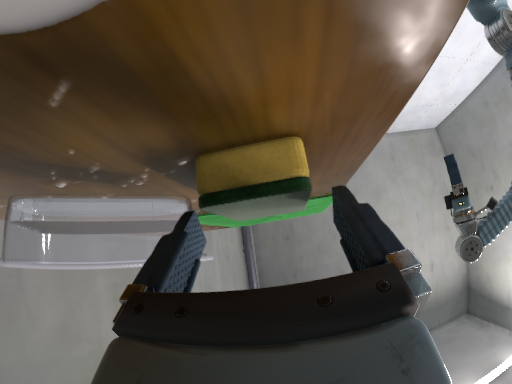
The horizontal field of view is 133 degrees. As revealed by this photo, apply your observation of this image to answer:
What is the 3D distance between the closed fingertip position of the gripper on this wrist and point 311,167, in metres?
0.06

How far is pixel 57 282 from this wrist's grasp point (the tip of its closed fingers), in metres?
0.50

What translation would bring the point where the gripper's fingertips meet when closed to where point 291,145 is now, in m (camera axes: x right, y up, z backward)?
(0.013, 0.042, 0.037)

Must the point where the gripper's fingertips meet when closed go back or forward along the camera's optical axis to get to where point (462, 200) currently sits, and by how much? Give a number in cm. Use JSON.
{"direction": "forward", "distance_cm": 20.6}

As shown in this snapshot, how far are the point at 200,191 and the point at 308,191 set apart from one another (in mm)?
59

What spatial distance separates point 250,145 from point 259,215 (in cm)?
8.0

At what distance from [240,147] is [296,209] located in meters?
0.09

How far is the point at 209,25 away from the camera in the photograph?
46mm

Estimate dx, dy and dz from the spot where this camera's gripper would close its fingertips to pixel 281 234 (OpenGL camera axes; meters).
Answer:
(0.283, -0.466, -2.320)

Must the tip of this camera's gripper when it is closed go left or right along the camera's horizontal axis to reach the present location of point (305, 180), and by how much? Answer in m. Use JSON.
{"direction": "right", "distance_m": 0.019}

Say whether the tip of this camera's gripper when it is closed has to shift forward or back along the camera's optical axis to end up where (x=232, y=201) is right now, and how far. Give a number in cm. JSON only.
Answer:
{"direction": "back", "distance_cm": 3.7}

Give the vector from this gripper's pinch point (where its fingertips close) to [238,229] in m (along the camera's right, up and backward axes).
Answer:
(-0.163, -0.318, -1.800)

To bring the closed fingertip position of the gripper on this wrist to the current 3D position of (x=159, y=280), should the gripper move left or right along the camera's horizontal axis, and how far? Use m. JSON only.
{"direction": "left", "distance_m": 0.051}

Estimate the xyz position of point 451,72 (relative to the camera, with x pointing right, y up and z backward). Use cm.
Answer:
(173.7, 106.2, -120.8)

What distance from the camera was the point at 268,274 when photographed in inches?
94.70

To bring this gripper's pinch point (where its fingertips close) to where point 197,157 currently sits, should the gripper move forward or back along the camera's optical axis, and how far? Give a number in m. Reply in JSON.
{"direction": "back", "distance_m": 0.022}

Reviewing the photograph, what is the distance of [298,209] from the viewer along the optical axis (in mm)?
185

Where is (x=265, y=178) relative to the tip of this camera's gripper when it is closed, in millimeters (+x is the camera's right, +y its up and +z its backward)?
(-1, 24, 38)

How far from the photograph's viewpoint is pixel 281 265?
94.51 inches

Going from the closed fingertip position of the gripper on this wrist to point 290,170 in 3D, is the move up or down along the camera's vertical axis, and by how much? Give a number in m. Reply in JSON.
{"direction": "up", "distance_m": 0.028}
